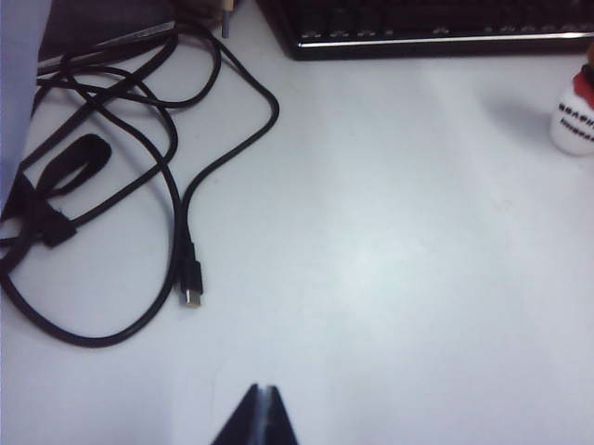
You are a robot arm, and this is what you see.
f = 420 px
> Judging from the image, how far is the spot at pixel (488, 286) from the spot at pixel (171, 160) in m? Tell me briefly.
Best guess: 0.193 meters.
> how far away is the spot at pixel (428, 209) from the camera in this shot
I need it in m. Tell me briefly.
Its depth is about 0.259 meters.
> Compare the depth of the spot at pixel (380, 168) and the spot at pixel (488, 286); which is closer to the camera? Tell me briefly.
The spot at pixel (488, 286) is closer to the camera.
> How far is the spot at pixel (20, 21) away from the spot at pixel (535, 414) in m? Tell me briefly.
The distance is about 0.322 meters.
